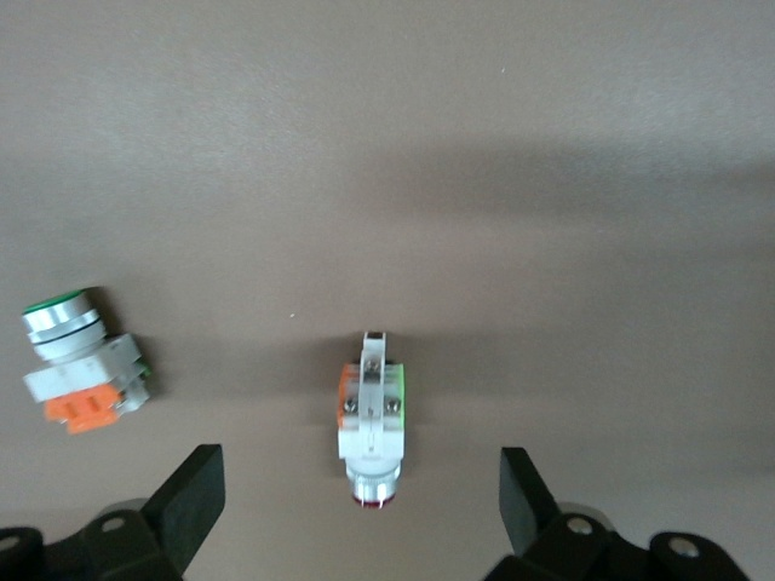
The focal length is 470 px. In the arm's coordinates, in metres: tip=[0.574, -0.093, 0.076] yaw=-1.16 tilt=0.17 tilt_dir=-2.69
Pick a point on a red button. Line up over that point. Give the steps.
Red button: at (372, 418)
Where the gripper would land: (367, 410)
Error right in the picture ≈ 0.003 m
Error up in the picture ≈ -0.003 m
Picture right, in the arm's axes = (cos(yaw), sin(yaw)) = (cos(-1.16), sin(-1.16)) = (0.399, -0.917)
Picture up, in the arm's axes = (-sin(yaw), cos(yaw)) = (0.917, 0.399)
Move = error right * picture right + error up * picture up = 0.003 * (0.399, -0.917) + (-0.003) * (0.917, 0.399) = (-0.002, -0.004) m
New position = tip + move = (0.574, -0.093) + (-0.002, -0.004) = (0.572, -0.097) m
Distance to move = sqrt((-0.002)^2 + (-0.004)^2) = 0.004 m
Lined up before moving (within 0.02 m)? 0.004 < 0.02, so yes
